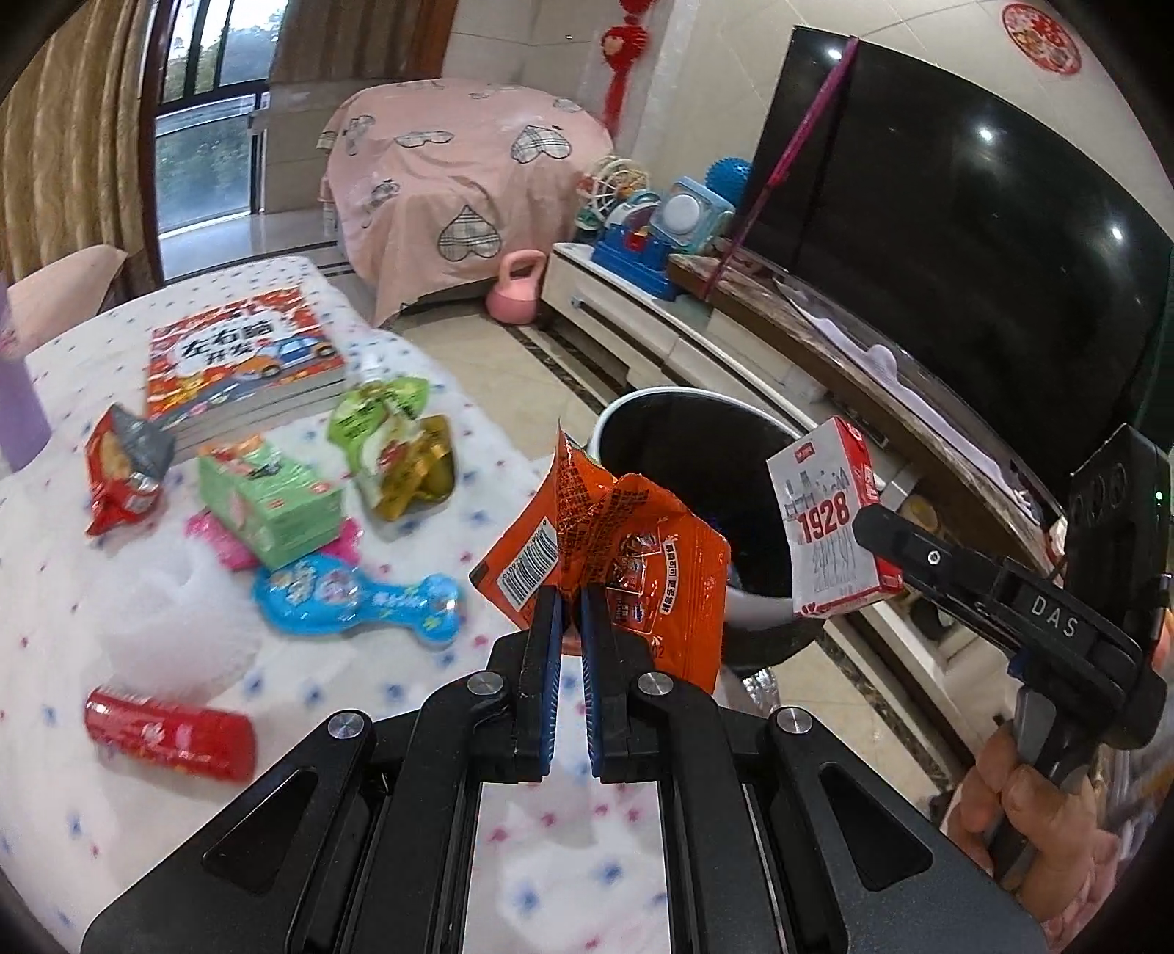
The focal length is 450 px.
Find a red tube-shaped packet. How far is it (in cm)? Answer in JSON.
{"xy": [221, 740], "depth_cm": 11.5}
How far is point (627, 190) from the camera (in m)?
1.237
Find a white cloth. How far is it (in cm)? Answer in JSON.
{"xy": [569, 869], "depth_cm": 13.6}
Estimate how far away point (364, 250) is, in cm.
119.2
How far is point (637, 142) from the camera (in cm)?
121.0
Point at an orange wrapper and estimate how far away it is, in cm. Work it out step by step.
Pixel: (625, 534)
Edge pixels: (519, 517), (722, 629)
Size in pixels = sqrt((722 - 519)^2 + (629 - 517)^2) = 232 px
Actual size: about 6.8 cm
Distance from the camera = focal length * actual size / size in pixels = 450 * 6.8 / 232 = 13.2 cm
